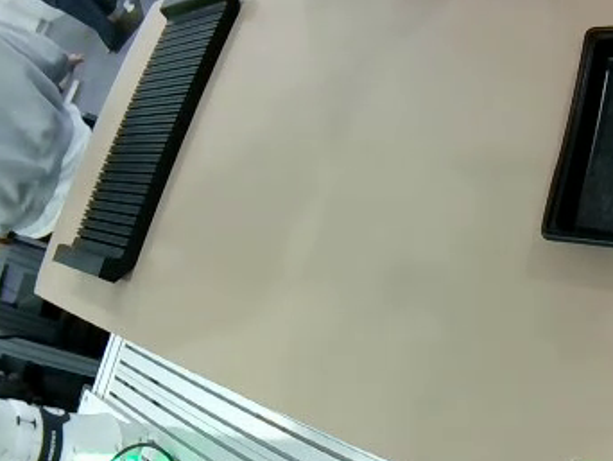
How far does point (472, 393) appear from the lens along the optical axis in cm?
47.8

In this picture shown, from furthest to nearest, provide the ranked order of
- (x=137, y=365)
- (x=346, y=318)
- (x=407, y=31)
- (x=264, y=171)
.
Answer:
(x=137, y=365)
(x=264, y=171)
(x=407, y=31)
(x=346, y=318)

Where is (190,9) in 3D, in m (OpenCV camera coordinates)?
(-0.192, -0.363, 1.009)

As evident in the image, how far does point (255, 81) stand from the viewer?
84.2 centimetres

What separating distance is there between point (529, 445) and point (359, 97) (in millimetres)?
411

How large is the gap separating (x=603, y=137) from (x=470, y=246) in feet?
0.47

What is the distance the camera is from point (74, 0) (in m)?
3.22

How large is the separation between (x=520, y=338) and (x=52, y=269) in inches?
33.42

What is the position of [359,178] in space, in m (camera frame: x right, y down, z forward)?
(0.053, -0.053, 0.647)

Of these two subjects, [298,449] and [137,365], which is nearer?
[298,449]

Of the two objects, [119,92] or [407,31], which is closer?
[407,31]

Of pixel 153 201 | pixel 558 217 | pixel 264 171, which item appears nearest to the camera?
pixel 558 217

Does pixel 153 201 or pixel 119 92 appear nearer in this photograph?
pixel 153 201

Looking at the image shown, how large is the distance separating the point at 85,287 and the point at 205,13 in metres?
0.46

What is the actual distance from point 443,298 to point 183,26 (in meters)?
0.69

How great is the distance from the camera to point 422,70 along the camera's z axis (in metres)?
0.64

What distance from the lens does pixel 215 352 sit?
2.311ft

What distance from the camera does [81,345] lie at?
2.25 metres

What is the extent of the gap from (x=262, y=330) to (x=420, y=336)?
0.640 feet

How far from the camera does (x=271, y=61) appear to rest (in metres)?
0.83

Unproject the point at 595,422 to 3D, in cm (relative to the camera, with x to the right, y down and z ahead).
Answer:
(20.2, 13.2, 40.4)

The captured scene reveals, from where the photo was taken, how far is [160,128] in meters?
0.93

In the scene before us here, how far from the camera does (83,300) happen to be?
95.4 centimetres
